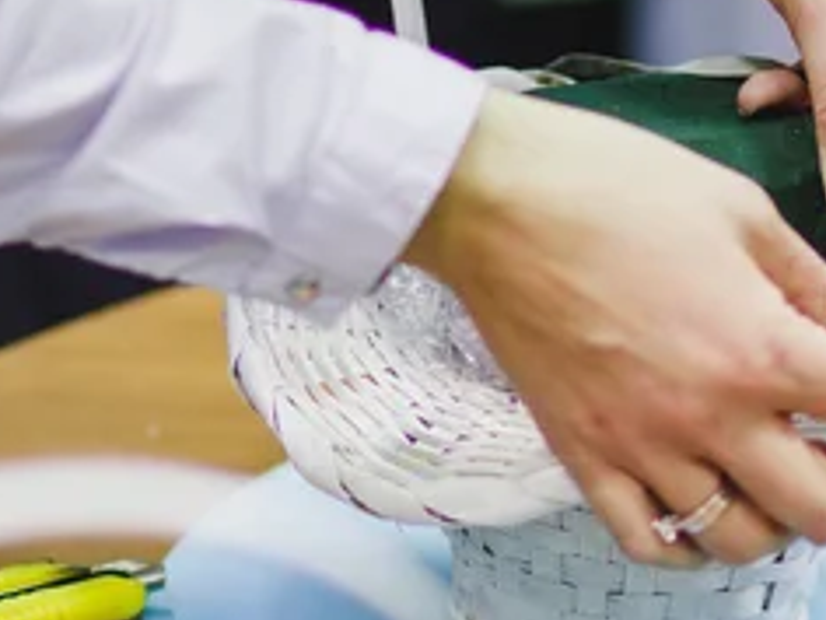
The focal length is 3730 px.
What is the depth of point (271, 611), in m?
1.04
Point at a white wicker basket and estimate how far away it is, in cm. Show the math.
Location: (516, 499)
Edge pixels: (243, 394), (817, 548)
Size in pixels = sqrt((817 - 243)^2 + (548 - 394)^2) = 594 px
Actual size: about 15.8 cm
Depth = focal length * actual size / size in pixels = 3730 * 15.8 / 594 = 99.2 cm
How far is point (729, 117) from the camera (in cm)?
102.4
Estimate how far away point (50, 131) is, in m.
0.89
